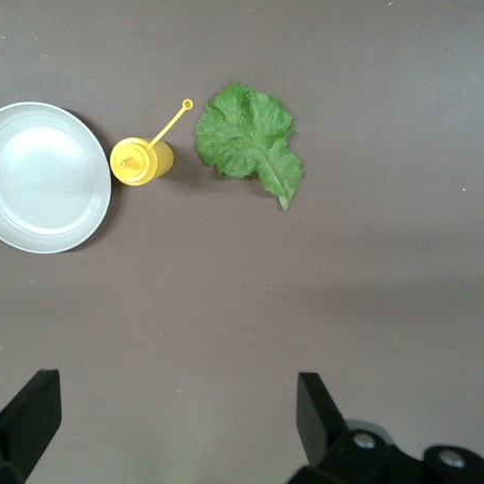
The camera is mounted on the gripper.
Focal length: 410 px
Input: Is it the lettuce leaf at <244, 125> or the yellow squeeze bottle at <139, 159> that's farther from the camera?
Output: lettuce leaf
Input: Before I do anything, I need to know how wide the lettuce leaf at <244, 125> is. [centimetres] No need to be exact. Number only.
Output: 14
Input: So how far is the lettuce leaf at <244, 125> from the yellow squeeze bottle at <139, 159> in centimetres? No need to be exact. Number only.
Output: 18
